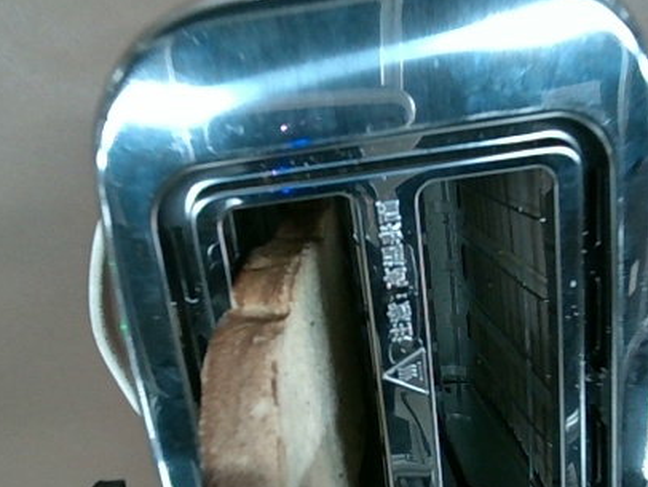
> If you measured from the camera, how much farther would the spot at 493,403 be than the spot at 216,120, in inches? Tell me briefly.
Close to 4.4 inches.
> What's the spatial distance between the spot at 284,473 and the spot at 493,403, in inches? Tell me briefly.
~6.2 inches
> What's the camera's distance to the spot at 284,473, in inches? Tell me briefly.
Estimated at 5.2 inches.
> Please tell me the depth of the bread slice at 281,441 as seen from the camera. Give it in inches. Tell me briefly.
5.2 inches or so.
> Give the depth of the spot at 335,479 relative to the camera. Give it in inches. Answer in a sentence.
It's roughly 6.9 inches from the lens.
